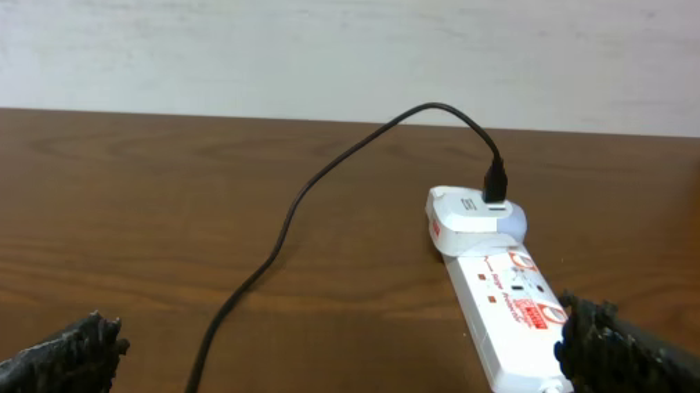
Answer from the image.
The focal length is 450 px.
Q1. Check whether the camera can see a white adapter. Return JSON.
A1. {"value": true}

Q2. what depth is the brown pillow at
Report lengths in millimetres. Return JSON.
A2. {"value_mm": null}

